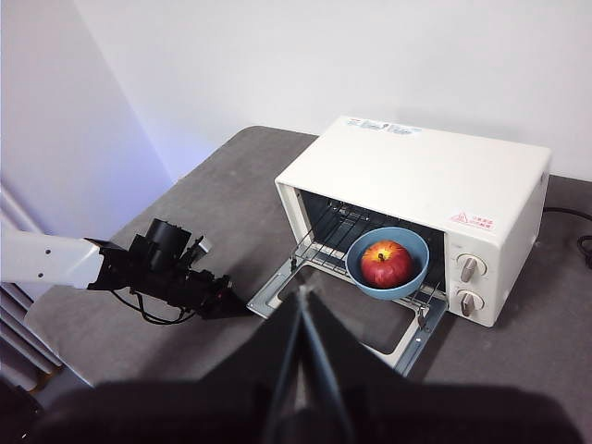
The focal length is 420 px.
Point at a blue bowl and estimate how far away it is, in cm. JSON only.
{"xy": [403, 236], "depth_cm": 62.6}
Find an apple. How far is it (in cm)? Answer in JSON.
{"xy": [385, 263], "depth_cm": 58.0}
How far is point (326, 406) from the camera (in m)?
0.09
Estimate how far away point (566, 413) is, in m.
0.53
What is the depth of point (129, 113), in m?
1.51
